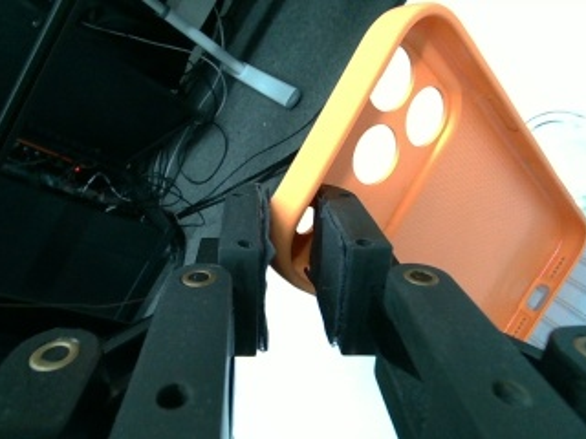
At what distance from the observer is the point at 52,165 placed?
1476 millimetres

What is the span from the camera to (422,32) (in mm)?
111

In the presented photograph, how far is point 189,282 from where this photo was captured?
72 millimetres

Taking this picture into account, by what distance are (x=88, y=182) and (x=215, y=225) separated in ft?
1.957

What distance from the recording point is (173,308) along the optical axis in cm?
6.4

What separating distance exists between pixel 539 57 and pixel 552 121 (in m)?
0.040

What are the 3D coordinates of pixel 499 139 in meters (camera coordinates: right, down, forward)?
(0.074, -0.029, 0.148)

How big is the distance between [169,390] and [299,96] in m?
1.346

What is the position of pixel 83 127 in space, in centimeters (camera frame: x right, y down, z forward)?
(-80.8, -35.7, 146.9)

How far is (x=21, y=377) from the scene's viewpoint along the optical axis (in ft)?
0.170

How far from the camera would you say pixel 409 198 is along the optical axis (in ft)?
0.483

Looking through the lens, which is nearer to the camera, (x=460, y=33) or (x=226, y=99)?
(x=460, y=33)

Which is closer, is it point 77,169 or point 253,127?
point 253,127

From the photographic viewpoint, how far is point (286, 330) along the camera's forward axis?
0.276 metres

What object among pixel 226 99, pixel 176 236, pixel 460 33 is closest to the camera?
pixel 460 33

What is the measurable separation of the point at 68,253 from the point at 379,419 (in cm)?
122.4

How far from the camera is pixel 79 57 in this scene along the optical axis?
1225 mm

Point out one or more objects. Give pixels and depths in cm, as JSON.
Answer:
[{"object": "orange phone case", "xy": [462, 183], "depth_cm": 15.2}]
